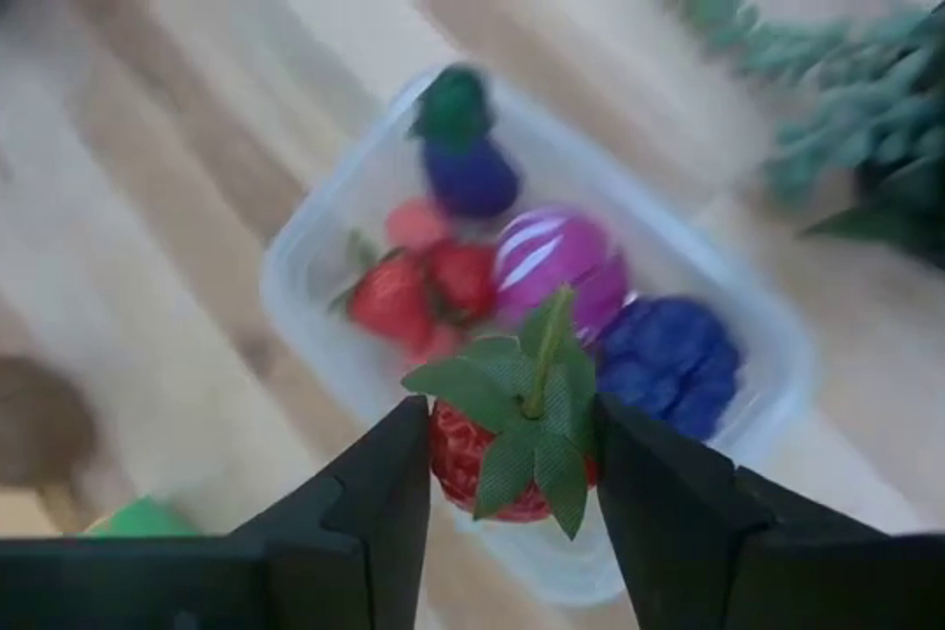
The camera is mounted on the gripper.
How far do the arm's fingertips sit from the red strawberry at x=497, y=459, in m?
About 0.017 metres.
